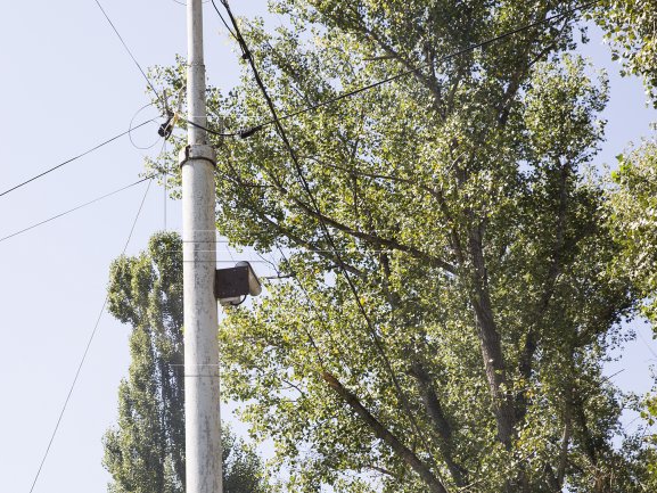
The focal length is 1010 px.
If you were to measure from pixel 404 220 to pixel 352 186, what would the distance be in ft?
6.26

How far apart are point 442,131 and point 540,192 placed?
13.3 ft

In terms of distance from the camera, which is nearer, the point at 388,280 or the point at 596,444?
the point at 388,280

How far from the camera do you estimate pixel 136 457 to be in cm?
3676

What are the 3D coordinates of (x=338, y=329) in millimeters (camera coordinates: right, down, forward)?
(197, 1609, 19543)

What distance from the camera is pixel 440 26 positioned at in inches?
848

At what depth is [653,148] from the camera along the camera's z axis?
55.3 ft

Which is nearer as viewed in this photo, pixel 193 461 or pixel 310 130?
pixel 193 461

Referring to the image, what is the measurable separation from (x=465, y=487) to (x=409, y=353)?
2.73m

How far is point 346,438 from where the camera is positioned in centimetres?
1971

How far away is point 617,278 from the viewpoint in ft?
69.7

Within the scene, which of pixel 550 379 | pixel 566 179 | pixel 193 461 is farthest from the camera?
pixel 566 179

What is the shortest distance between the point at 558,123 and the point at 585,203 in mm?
2006

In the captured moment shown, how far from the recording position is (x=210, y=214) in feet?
22.3

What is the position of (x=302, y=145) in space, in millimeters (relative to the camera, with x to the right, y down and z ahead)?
(-565, -2182, 21699)

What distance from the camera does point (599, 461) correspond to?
76.4 feet

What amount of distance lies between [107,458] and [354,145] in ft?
66.1

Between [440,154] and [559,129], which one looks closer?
[440,154]

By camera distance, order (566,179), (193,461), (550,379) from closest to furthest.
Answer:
(193,461) < (550,379) < (566,179)

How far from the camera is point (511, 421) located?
2013cm

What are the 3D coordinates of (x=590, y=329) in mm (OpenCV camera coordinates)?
(5689, 1808, 22190)

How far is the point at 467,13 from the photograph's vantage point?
21.9 meters

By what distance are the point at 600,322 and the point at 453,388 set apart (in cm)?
352
